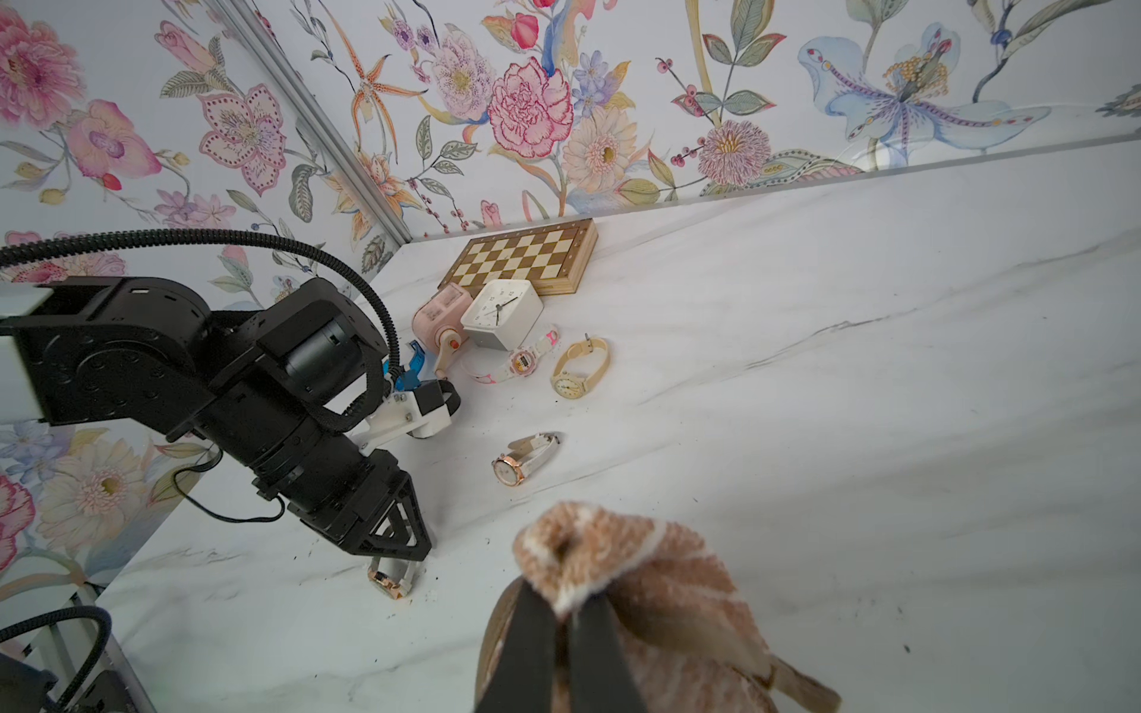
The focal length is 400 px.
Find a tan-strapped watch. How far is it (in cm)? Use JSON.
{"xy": [572, 384], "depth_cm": 41.2}
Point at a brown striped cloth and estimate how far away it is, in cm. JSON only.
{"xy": [675, 600], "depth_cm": 8.2}
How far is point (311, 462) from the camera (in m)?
0.28
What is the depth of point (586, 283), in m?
0.54
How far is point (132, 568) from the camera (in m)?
0.54
